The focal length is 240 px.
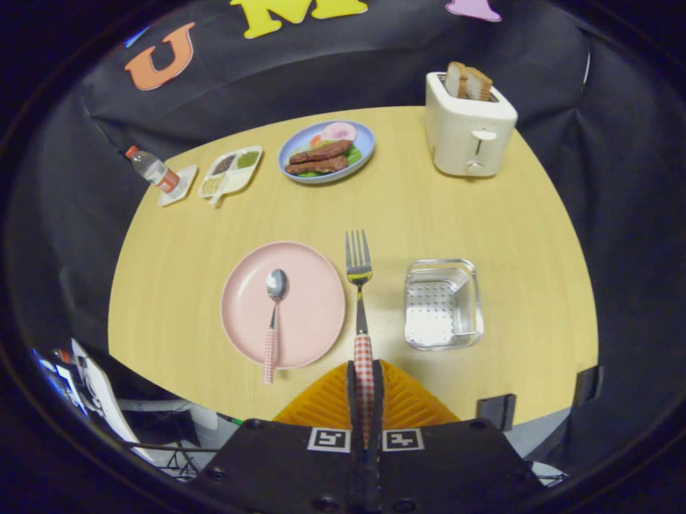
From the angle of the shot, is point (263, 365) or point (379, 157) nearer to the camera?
point (263, 365)

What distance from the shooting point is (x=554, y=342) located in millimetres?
231

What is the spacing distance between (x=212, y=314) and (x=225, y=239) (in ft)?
0.541

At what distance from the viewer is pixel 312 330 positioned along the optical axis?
0.328 metres

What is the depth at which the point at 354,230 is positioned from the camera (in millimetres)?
390

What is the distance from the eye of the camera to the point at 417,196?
0.398 m

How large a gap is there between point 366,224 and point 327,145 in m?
0.223

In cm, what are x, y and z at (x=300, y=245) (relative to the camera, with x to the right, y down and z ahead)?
(-6.3, -2.0, 36.2)

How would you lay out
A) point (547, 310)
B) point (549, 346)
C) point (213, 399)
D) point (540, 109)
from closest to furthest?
1. point (549, 346)
2. point (547, 310)
3. point (213, 399)
4. point (540, 109)

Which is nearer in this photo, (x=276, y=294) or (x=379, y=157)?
(x=276, y=294)

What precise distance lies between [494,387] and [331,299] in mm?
272

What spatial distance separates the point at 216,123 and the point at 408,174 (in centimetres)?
72.6

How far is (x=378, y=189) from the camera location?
42.1cm

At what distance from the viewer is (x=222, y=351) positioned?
345mm

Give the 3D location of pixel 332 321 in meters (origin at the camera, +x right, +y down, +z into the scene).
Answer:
(-0.015, 0.101, 0.324)

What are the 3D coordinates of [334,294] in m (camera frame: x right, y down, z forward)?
(-0.013, 0.060, 0.341)

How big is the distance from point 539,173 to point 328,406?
0.575 metres

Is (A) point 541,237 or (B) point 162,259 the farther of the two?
(B) point 162,259

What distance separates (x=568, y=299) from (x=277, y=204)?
21.88 inches

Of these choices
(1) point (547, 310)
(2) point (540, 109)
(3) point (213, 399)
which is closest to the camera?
(1) point (547, 310)

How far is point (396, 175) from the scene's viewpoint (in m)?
0.428

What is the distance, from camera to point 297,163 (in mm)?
455

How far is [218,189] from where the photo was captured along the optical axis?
492 mm
